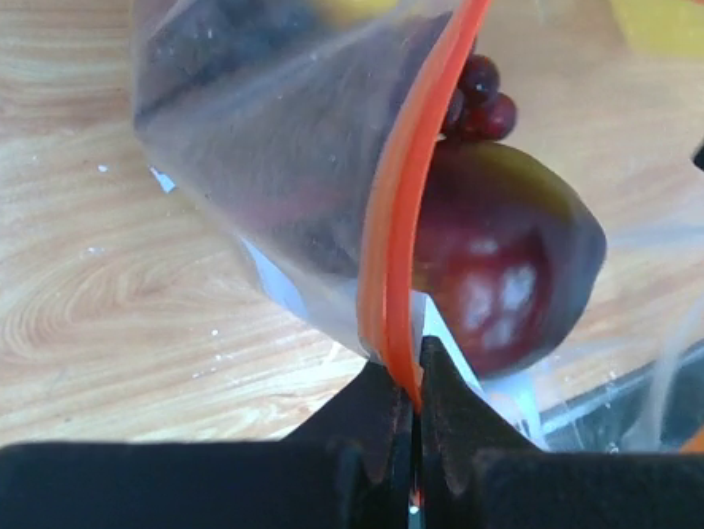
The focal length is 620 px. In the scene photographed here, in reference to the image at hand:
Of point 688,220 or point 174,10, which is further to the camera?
point 688,220

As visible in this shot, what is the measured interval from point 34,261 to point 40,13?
0.364 feet

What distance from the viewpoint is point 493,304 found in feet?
0.546

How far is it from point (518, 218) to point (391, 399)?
0.089 meters

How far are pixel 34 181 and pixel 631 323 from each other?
1.396ft

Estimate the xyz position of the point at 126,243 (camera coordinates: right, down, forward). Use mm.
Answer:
(-111, -10, 320)

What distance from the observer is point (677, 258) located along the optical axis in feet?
1.610

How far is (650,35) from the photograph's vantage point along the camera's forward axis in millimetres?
418

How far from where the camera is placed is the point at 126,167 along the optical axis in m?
0.313

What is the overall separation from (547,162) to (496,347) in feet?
0.895

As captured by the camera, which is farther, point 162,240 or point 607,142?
point 607,142

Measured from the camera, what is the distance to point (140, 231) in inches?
12.65

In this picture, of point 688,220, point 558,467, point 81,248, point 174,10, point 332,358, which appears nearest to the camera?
point 558,467

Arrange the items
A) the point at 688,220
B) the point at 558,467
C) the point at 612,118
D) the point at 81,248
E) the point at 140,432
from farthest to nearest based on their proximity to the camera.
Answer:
the point at 688,220 → the point at 612,118 → the point at 140,432 → the point at 81,248 → the point at 558,467

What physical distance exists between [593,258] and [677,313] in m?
0.380

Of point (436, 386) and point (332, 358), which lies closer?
point (436, 386)

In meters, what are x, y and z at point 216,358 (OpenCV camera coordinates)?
(-0.074, 0.052, 0.352)

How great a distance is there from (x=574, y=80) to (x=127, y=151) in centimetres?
28.3

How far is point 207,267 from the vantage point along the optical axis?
338mm

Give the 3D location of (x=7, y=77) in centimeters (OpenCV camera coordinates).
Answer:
(-14.9, -8.2, 28.5)

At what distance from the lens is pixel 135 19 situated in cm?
29.4

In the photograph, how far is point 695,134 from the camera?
18.34 inches

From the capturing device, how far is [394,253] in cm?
11.6
